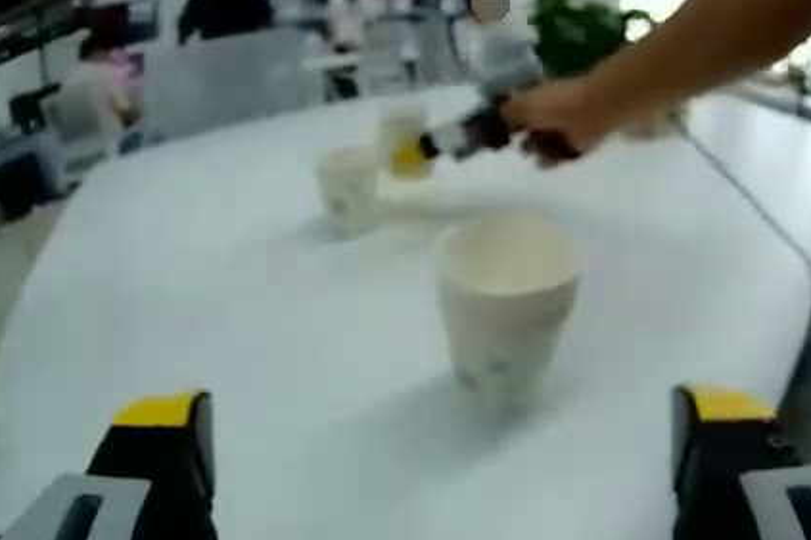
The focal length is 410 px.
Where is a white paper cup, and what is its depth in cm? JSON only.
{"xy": [510, 276], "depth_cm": 18.5}
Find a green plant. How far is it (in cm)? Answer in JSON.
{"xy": [578, 35], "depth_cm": 69.8}
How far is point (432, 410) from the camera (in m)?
0.232
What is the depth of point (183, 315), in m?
0.312
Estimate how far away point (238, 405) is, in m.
0.230
